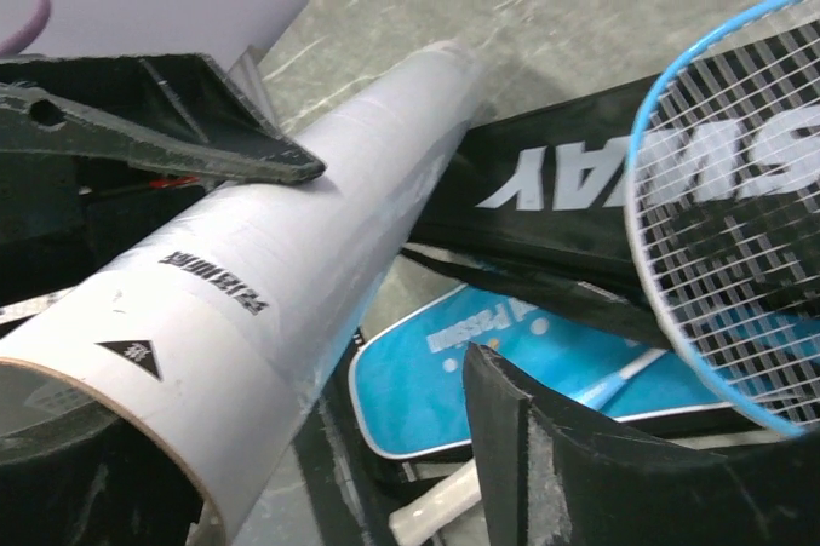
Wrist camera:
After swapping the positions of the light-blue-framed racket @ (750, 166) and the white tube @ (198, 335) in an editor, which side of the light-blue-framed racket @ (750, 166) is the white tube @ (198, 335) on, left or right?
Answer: right
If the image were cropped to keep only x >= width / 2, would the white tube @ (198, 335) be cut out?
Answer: yes
